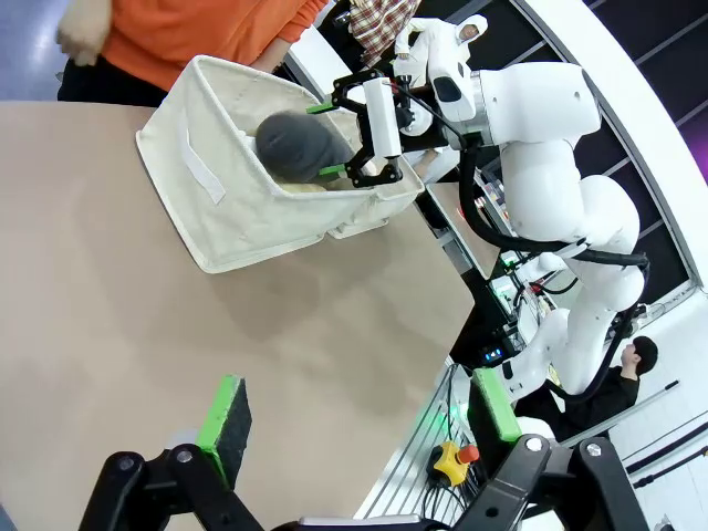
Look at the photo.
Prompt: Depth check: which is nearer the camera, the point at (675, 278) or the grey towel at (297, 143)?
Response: grey towel at (297, 143)

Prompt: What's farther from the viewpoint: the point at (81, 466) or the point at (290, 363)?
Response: point at (290, 363)

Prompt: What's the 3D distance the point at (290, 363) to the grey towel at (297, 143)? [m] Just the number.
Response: 0.257

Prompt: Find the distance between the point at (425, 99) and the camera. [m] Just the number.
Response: 0.384

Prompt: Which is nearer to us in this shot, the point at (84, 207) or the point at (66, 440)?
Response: point at (66, 440)

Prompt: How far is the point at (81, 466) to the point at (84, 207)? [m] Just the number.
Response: 0.248

